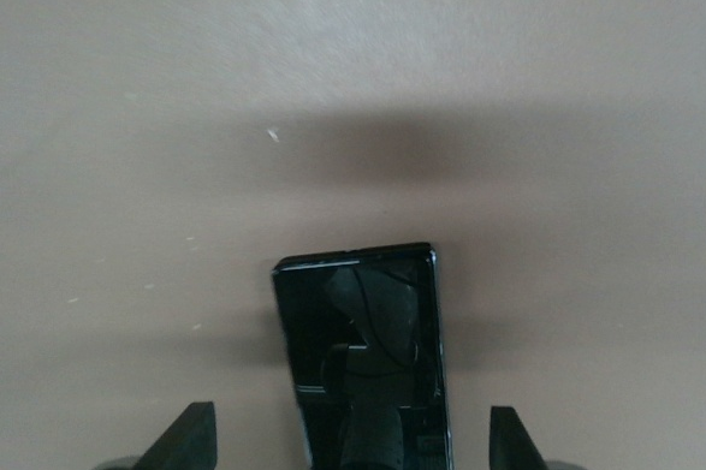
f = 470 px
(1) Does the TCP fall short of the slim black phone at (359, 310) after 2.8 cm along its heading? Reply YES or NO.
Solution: YES
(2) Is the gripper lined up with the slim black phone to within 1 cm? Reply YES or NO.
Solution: NO
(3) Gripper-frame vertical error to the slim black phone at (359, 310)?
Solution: 2.7 cm up
